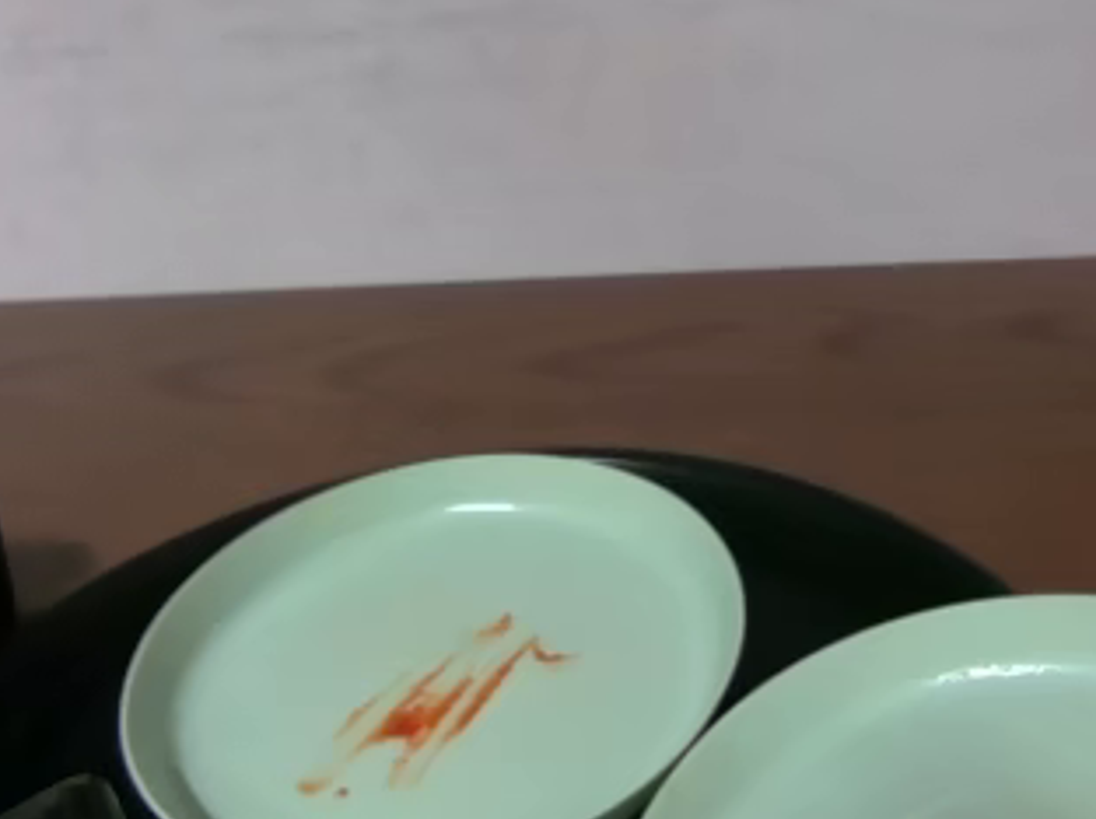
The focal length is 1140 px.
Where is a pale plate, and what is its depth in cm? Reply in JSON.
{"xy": [477, 614], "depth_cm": 37.7}
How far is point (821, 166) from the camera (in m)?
0.610
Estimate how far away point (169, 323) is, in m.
0.635
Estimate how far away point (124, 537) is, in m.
0.448
